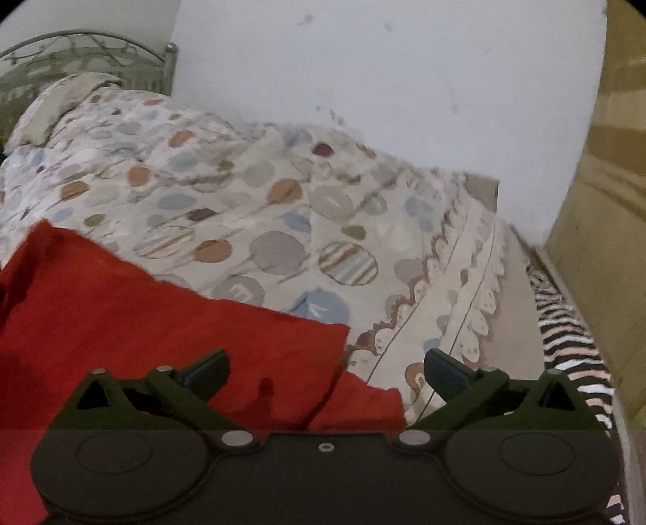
camera range to the spot at (x=170, y=137): 21.3 inches.
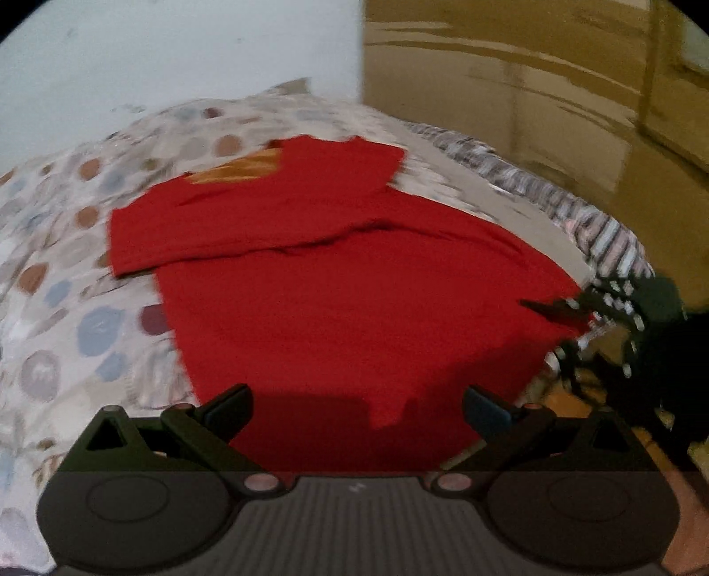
camera range to the spot at (x=441, y=82): 38.8 inches.
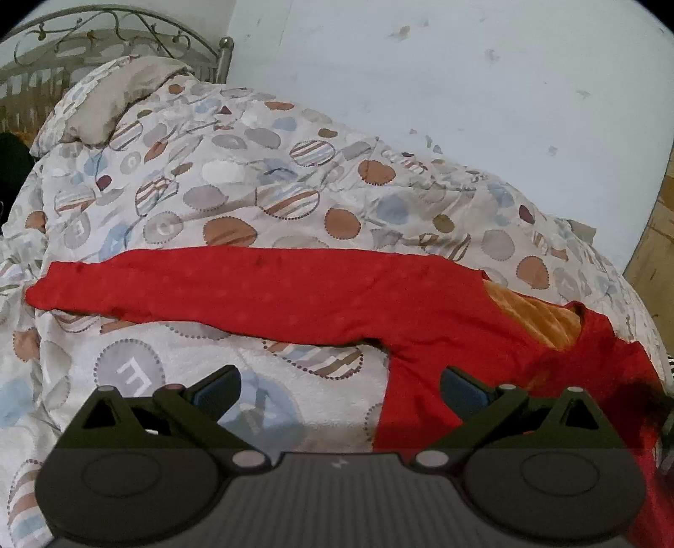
camera range to the spot at (x=394, y=229): 16.9 inches.
